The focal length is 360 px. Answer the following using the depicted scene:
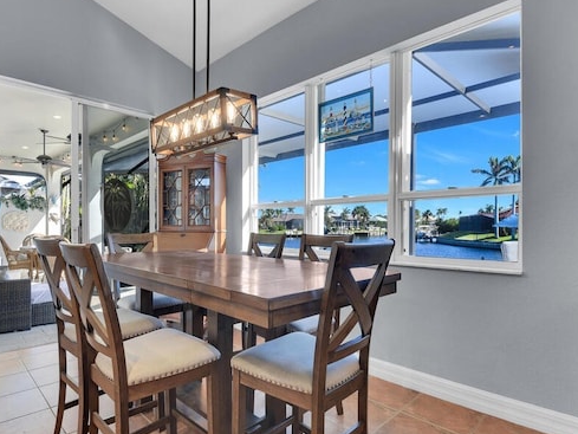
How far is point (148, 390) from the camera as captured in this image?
1310mm

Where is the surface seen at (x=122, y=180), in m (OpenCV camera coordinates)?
(-2.00, -0.43, 4.27)

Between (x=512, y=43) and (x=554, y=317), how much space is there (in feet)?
5.35

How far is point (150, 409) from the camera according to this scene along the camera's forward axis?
195 centimetres

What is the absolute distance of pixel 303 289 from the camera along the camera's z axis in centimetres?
131

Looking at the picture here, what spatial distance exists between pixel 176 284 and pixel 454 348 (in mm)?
1851

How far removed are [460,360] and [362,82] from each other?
7.22 feet

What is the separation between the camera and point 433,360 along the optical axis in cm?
246

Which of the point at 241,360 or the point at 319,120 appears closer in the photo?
the point at 241,360

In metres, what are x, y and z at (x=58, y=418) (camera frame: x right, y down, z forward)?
(-1.18, 1.03, 1.77)

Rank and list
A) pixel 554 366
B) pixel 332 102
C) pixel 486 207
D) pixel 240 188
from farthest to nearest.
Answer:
pixel 240 188
pixel 332 102
pixel 486 207
pixel 554 366

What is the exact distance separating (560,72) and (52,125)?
6.43m

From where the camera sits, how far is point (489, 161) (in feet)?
7.86

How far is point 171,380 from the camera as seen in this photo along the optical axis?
4.46ft

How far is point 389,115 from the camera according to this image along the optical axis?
110 inches

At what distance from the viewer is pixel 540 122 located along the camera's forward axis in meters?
2.11

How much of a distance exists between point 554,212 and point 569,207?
0.07 meters

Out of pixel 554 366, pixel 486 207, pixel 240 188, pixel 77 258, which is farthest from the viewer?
pixel 240 188

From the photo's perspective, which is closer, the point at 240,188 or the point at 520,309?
the point at 520,309

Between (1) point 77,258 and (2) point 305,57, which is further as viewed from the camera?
(2) point 305,57

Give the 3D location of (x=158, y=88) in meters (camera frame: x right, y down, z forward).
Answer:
(-1.52, -1.50, 4.22)

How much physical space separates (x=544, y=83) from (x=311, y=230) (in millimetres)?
1978

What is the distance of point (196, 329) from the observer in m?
2.12
